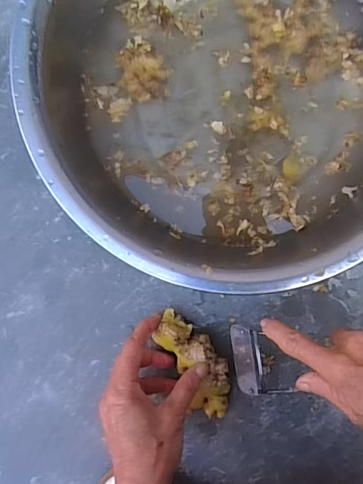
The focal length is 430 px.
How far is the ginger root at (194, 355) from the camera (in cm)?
39.4
